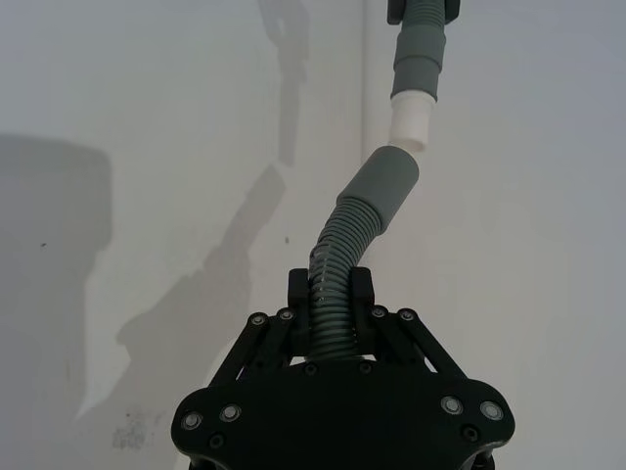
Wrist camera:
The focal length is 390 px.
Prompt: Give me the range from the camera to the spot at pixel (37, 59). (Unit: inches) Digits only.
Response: 6.2

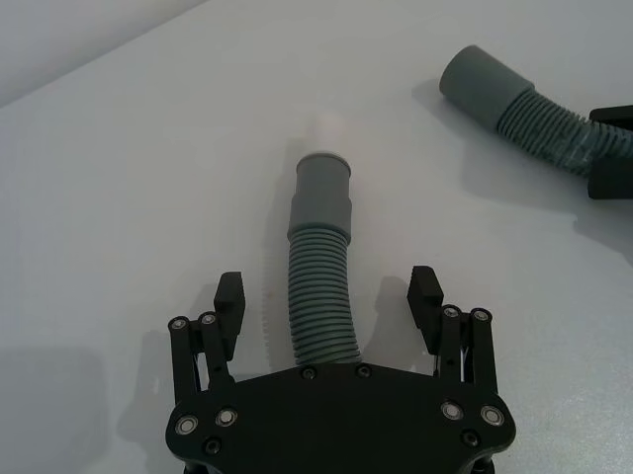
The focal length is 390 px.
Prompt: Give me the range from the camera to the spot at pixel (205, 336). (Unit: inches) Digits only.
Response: 5.3

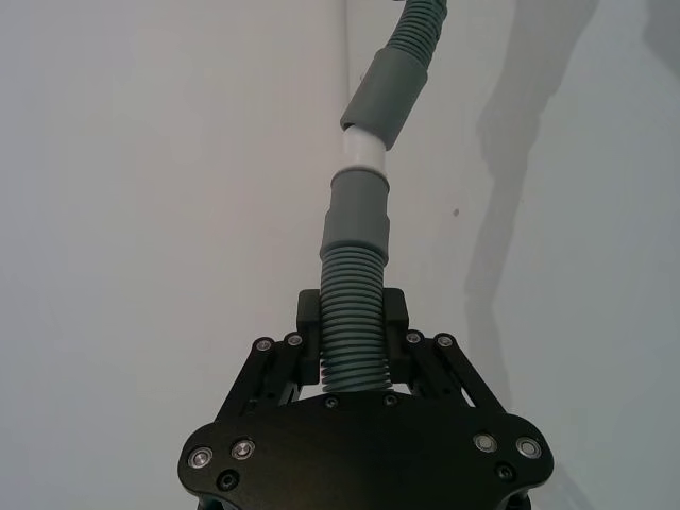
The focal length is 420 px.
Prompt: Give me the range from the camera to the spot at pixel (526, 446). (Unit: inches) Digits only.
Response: 3.9

